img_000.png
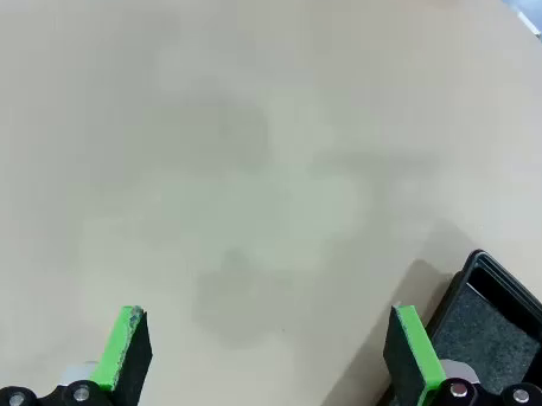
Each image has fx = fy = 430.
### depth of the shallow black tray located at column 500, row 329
0.267 m.

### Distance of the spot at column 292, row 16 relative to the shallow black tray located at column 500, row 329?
0.269 m.

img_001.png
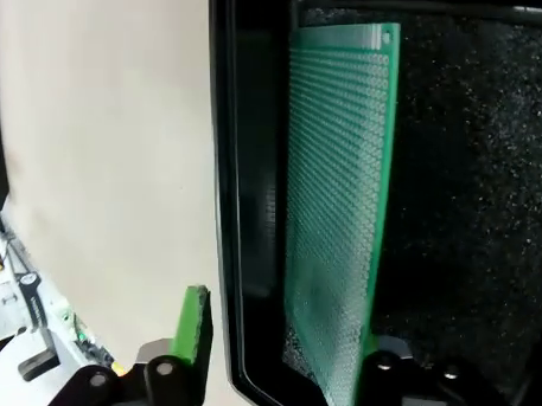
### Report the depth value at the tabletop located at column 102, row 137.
0.294 m.

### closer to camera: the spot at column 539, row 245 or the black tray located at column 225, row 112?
The spot at column 539, row 245.

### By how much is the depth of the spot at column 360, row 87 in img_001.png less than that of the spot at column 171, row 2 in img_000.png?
0.151 m.

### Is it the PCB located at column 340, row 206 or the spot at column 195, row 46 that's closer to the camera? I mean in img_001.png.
The PCB located at column 340, row 206.

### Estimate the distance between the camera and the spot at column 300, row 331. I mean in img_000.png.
0.253 m.

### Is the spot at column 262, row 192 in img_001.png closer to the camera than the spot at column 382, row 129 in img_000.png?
Yes.

